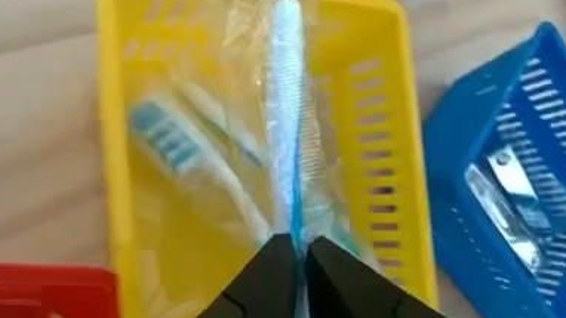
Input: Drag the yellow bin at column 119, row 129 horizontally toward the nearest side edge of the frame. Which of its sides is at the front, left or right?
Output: left
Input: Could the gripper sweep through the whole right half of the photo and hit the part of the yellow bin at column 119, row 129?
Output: no
